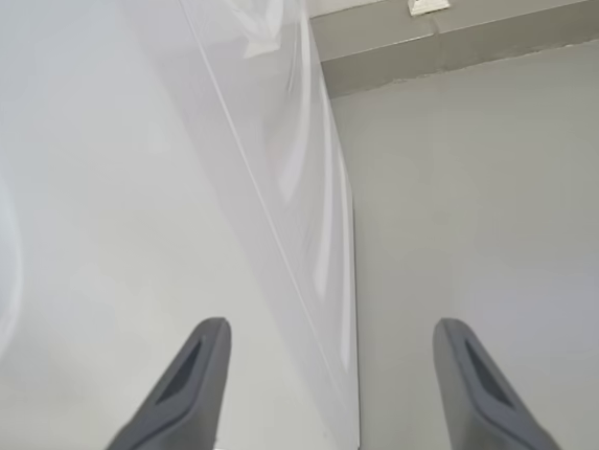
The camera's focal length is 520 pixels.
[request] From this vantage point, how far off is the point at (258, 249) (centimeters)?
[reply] The depth is 23.8 centimeters.
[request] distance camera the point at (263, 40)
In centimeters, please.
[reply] About 31.5 centimeters.
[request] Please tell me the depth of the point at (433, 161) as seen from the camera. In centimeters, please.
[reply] Depth: 70.8 centimeters.
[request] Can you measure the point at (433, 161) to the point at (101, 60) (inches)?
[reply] About 23.6 inches.
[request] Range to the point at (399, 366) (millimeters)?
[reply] Its depth is about 486 millimeters.
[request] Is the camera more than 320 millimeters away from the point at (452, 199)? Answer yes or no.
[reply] Yes
